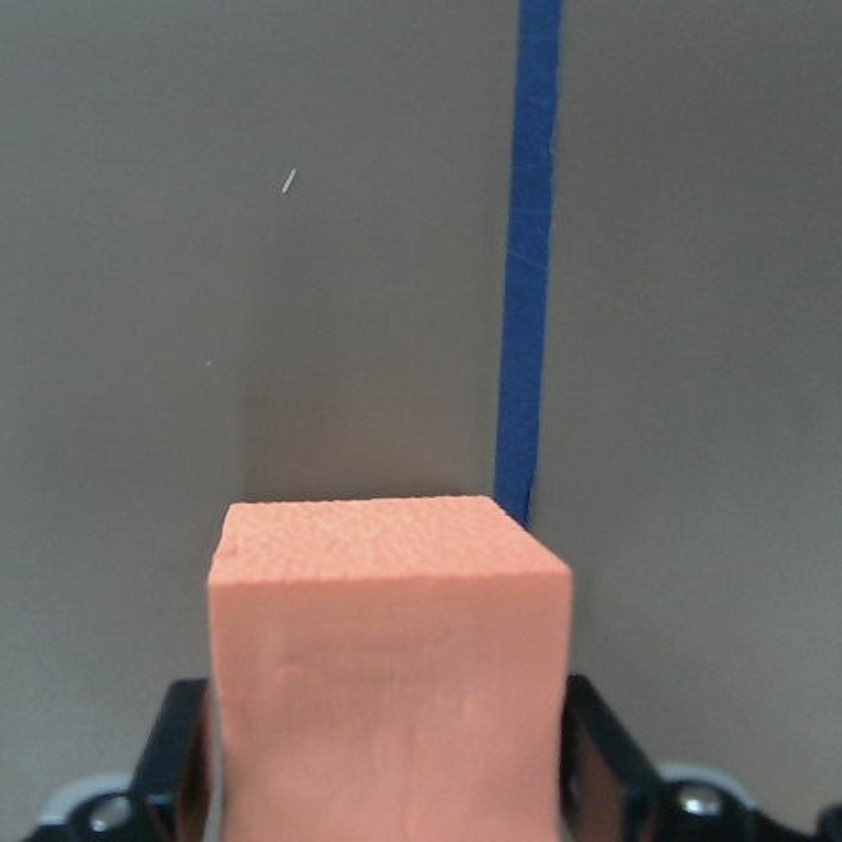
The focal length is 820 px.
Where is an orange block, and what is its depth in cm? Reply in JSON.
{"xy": [392, 632], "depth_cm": 13.5}
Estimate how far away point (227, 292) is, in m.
0.188
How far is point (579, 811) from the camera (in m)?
0.136
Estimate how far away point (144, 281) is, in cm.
18.8
